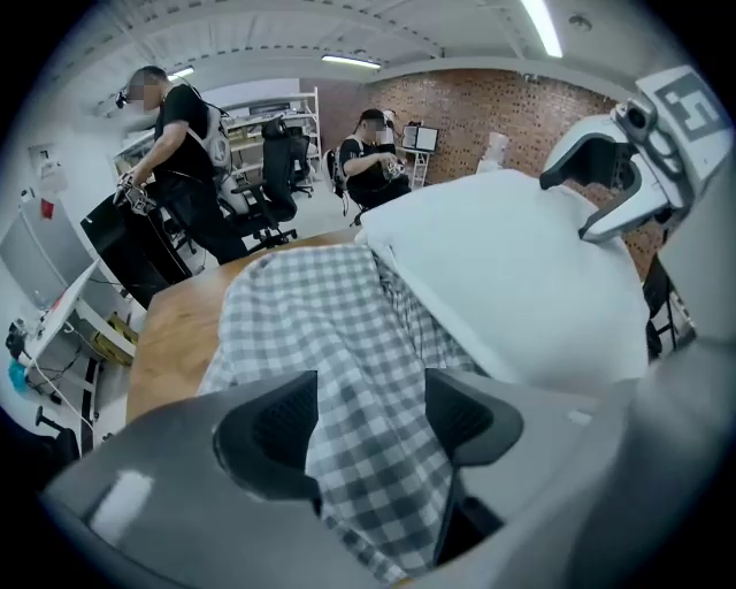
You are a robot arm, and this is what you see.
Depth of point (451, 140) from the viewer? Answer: about 230.0cm
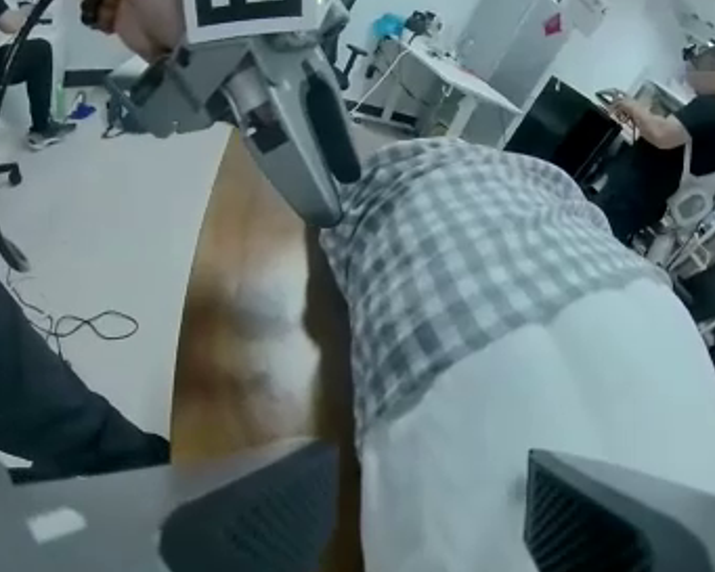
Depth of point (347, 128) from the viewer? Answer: about 23.3cm
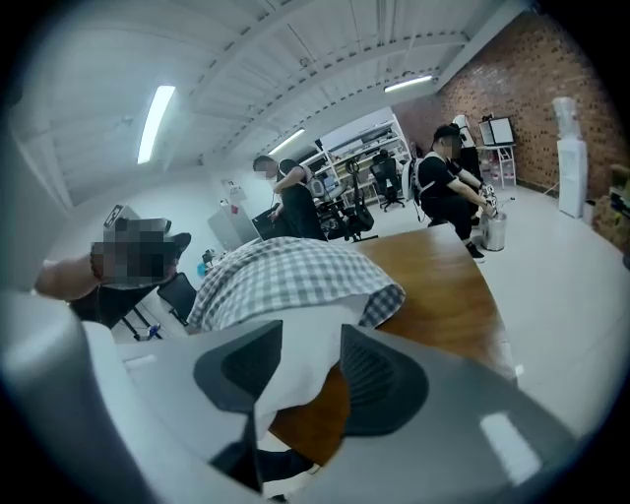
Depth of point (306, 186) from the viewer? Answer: about 147.3cm
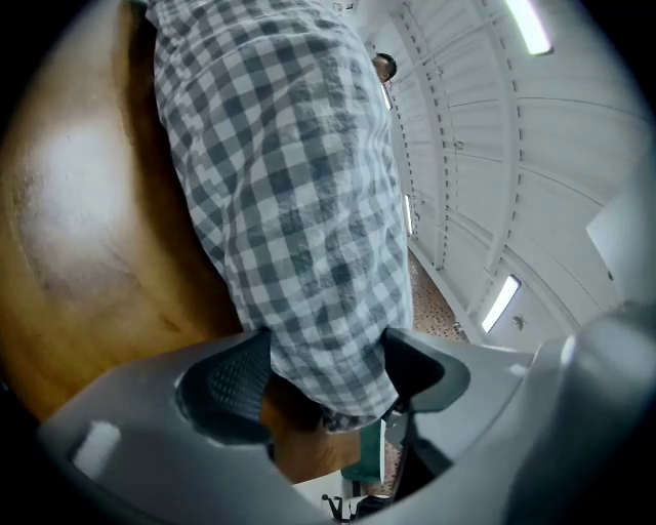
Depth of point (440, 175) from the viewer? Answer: about 226.3cm
